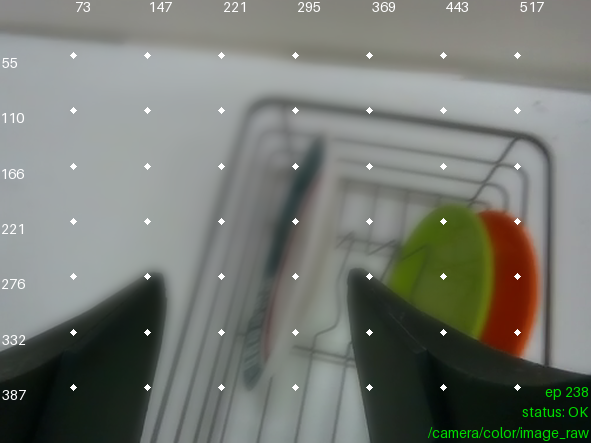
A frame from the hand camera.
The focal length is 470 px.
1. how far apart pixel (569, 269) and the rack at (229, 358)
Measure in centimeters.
approx. 33.0 cm
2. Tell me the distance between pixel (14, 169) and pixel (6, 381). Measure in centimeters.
approx. 54.2 cm
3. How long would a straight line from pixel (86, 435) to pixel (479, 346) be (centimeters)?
approx. 7.6 cm
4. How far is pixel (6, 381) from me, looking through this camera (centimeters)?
approx. 6.4 cm
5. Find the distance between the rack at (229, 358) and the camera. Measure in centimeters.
approx. 42.9 cm
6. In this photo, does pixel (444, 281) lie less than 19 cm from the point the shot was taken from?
no
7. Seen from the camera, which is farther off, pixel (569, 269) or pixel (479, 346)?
pixel (569, 269)
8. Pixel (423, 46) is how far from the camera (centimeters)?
approx. 51.0 cm
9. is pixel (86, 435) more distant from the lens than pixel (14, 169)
no
